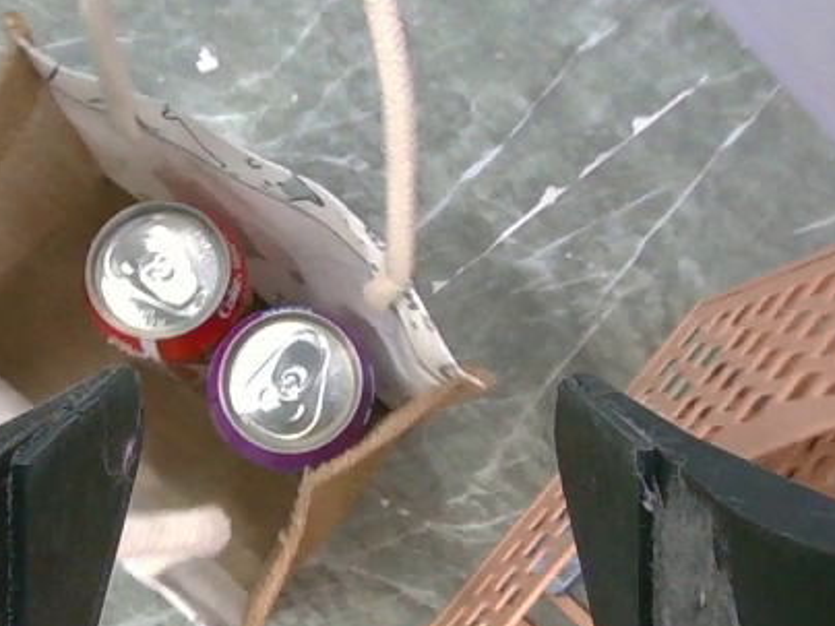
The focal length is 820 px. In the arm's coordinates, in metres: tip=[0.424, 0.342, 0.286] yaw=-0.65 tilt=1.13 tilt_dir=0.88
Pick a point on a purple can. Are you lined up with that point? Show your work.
Purple can: pixel (288, 374)
Spot straight below the gripper: (333, 434)
Offset right in the image ≈ -0.018 m
Offset up in the image ≈ 0.022 m
Image right, in the arm's axes = (cos(yaw), sin(yaw)) = (cos(-0.65), sin(-0.65)) = (0.796, -0.605)
Image up, in the arm's axes = (-sin(yaw), cos(yaw)) = (0.605, 0.796)
Move = offset right × image right + offset up × image up = -0.018 × (0.796, -0.605) + 0.022 × (0.605, 0.796) = (-0.001, 0.028) m
Goal = tip + move = (0.424, 0.342) + (-0.001, 0.028) = (0.423, 0.370) m
Distance to move = √((-0.001)² + 0.028²) = 0.028 m
Lined up (within 0.02 m)? 0.028 ≥ 0.02, so no
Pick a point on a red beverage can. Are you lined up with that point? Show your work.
Red beverage can: pixel (164, 271)
Spot straight below the gripper: (333, 434)
Offset right in the image ≈ -0.066 m
Offset up in the image ≈ 0.060 m
Image right, in the arm's axes = (cos(yaw), sin(yaw)) = (cos(-0.65), sin(-0.65)) = (0.796, -0.605)
Image up, in the arm's axes = (-sin(yaw), cos(yaw)) = (0.605, 0.796)
Move = offset right × image right + offset up × image up = -0.066 × (0.796, -0.605) + 0.060 × (0.605, 0.796) = (-0.016, 0.088) m
Goal = tip + move = (0.424, 0.342) + (-0.016, 0.088) = (0.408, 0.430) m
Distance to move = √((-0.016)² + 0.088²) = 0.089 m
Lined up (within 0.02 m)? 0.089 ≥ 0.02, so no
